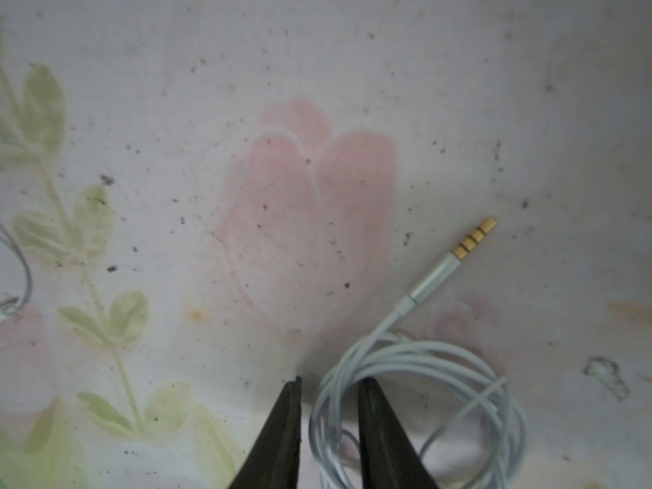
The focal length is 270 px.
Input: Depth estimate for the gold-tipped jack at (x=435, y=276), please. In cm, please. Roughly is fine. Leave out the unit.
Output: 8
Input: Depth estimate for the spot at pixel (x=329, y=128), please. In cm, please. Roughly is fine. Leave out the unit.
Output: 7
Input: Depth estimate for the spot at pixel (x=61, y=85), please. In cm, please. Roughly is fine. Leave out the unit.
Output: 8
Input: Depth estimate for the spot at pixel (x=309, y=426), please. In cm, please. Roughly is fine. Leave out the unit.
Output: 10
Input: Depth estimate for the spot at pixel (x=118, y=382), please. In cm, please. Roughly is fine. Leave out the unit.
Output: 11
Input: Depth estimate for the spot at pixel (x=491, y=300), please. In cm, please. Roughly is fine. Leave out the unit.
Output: 8
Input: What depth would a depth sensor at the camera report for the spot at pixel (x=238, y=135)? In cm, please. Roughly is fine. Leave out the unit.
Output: 8
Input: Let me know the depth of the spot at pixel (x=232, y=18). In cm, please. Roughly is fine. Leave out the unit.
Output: 7
